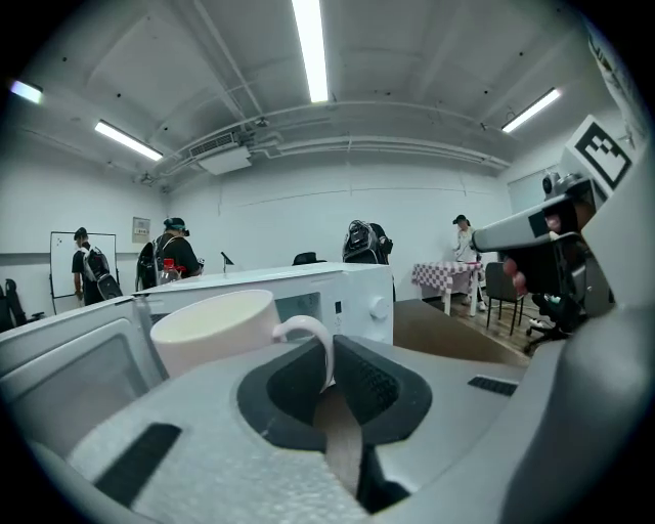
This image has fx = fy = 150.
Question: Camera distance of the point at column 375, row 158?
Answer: Roughly 2.557 m.

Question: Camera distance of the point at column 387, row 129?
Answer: Roughly 2.302 m.

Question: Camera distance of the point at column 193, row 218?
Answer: Roughly 2.671 m.

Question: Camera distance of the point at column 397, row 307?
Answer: Roughly 0.704 m.

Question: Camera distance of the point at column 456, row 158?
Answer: Roughly 2.192 m.

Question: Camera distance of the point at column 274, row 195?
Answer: Roughly 2.640 m.

